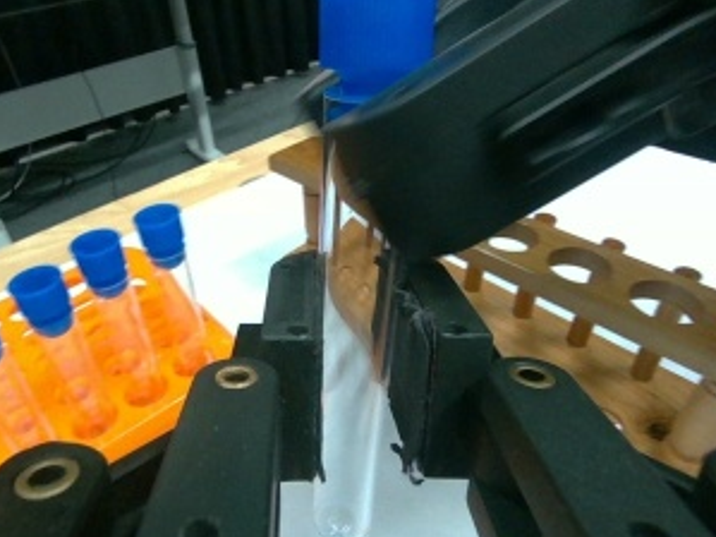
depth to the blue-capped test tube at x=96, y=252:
16.6 centimetres
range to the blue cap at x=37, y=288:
15.8 centimetres
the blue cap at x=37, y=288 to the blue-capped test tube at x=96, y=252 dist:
2.1 centimetres
